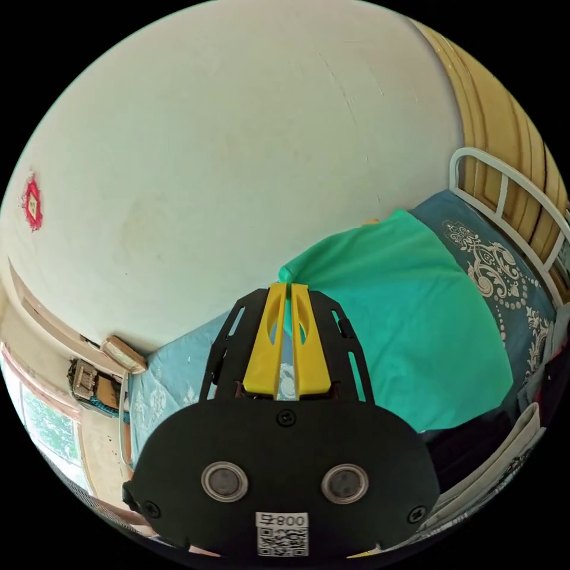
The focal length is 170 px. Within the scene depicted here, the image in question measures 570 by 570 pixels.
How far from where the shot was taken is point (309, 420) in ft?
0.143

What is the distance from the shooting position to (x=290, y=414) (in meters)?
0.046

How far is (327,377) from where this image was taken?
6.3 centimetres

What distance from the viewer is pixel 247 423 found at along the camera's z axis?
0.042m

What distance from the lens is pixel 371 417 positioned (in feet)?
0.139

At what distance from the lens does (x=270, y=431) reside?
40 mm

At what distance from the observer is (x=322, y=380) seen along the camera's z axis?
62mm

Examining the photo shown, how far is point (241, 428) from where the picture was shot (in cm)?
4.0

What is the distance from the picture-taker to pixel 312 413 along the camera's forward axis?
0.046 meters
